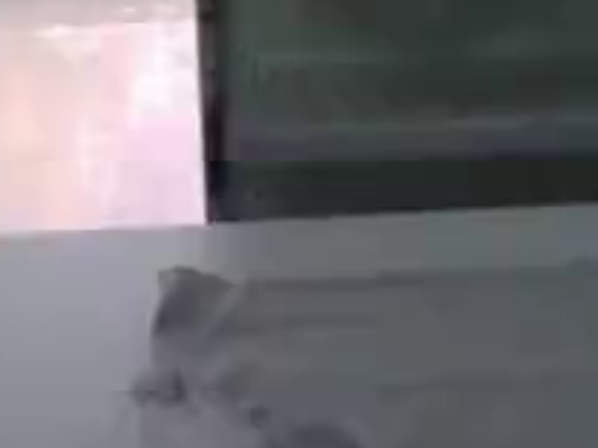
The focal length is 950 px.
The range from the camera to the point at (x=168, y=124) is 173.3cm.
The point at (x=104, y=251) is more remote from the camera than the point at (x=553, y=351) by 16.3cm.
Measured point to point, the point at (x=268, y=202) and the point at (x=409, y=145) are 43.9cm apart.
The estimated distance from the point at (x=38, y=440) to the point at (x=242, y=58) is 119.7cm.
